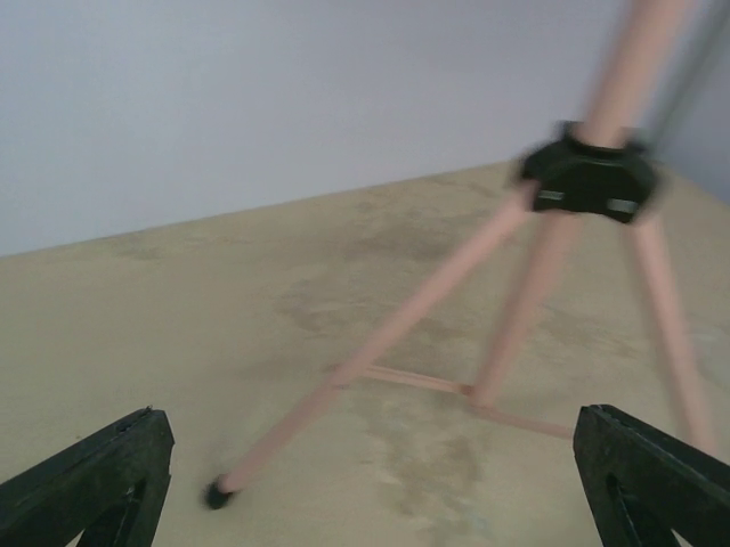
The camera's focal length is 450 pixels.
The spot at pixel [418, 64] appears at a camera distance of 532 mm.
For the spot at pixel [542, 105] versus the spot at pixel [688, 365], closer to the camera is the spot at pixel [688, 365].
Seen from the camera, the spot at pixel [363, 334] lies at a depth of 448 mm.
